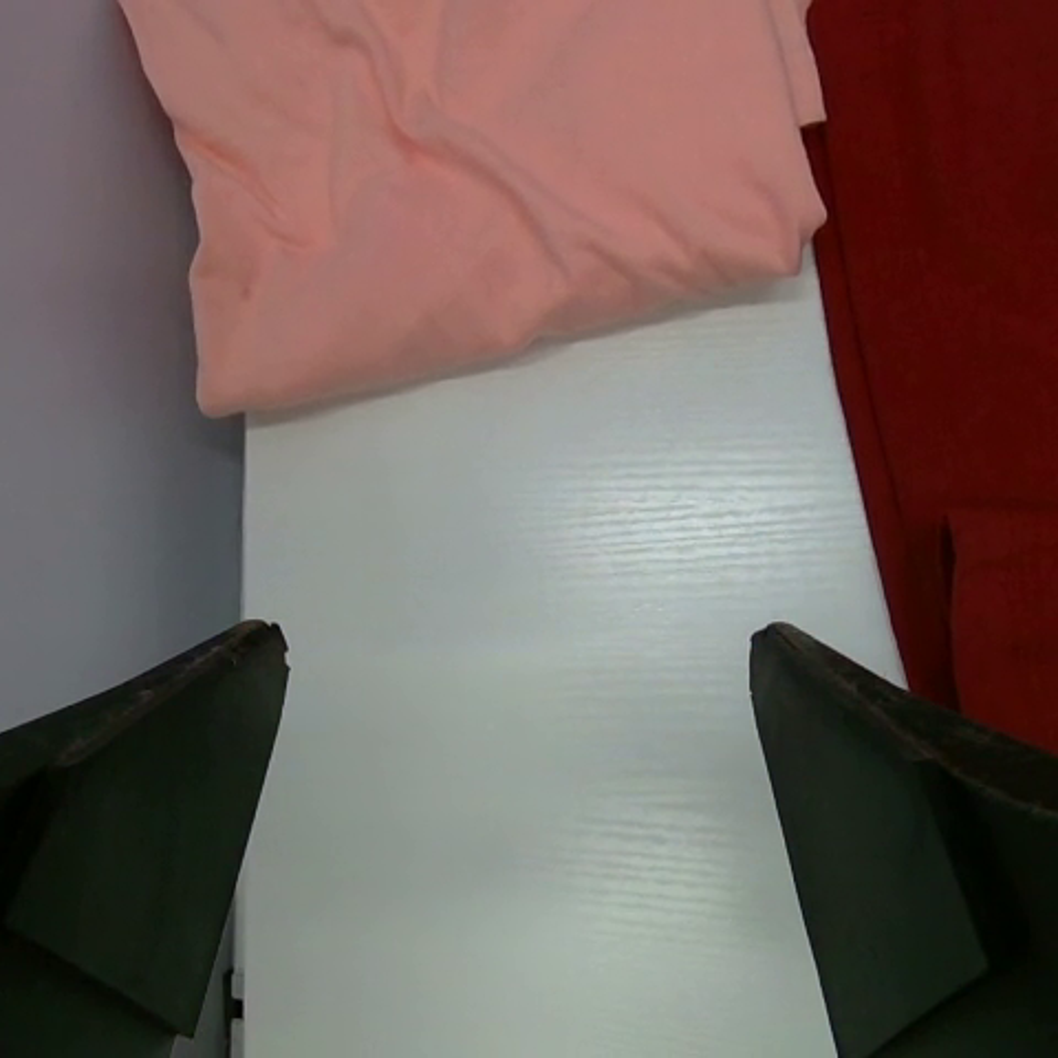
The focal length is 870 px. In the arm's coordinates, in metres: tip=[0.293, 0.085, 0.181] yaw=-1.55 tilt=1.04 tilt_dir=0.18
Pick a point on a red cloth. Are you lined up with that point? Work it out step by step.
Red cloth: pixel (1030, 159)
Spot straight below the gripper: (652, 642)
Error right in the picture ≈ 0.133 m
Error up in the picture ≈ 0.160 m
Picture right, in the arm's axes = (cos(yaw), sin(yaw)) = (cos(-1.55), sin(-1.55)) = (0.021, -1.000)
Picture up, in the arm's axes = (-sin(yaw), cos(yaw)) = (1.000, 0.021)
Move = error right × picture right + error up × picture up = 0.133 × (0.021, -1.000) + 0.160 × (1.000, 0.021) = (0.163, -0.130) m
Target = tip + move = (0.293, 0.085) + (0.163, -0.130) = (0.456, -0.045) m
Distance to move = √(0.163² + (-0.130)²) = 0.208 m
Lined up (within 0.02 m)? 0.208 ≥ 0.02, so no
